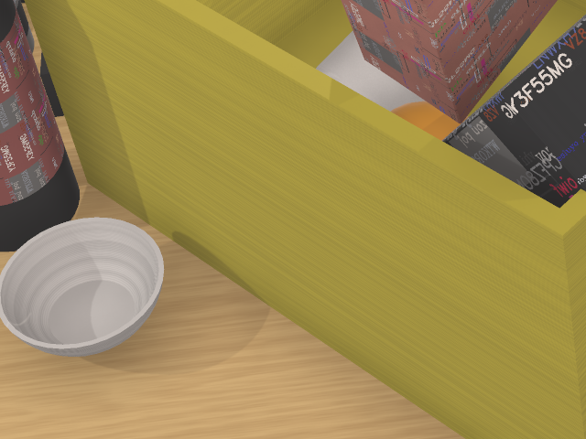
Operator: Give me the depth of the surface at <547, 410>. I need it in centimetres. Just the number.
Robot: 100.3
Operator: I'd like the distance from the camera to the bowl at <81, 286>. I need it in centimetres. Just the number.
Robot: 121.0
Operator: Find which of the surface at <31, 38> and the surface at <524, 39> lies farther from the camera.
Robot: surface at <31, 38>
